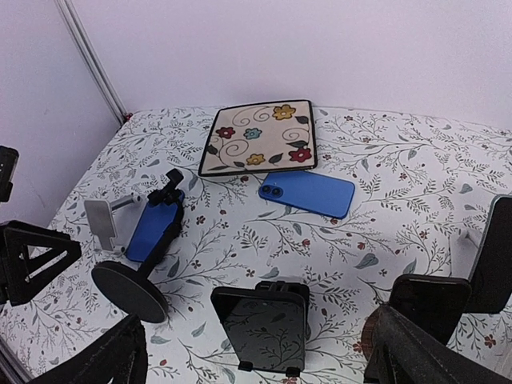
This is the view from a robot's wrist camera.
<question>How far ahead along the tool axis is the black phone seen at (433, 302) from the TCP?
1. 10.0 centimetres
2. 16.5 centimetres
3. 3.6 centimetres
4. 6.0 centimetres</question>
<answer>4.</answer>
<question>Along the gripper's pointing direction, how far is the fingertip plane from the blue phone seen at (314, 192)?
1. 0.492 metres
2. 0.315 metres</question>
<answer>2.</answer>
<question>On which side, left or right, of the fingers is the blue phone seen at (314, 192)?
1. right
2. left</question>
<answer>1.</answer>
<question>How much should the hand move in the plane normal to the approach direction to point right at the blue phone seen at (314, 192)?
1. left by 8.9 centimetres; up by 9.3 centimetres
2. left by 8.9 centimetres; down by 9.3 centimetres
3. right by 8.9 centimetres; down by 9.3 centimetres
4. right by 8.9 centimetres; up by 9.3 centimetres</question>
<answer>3.</answer>
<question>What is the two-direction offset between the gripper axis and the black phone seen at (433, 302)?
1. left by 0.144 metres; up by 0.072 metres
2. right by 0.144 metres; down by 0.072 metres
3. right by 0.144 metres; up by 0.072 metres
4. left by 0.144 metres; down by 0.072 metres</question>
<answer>2.</answer>
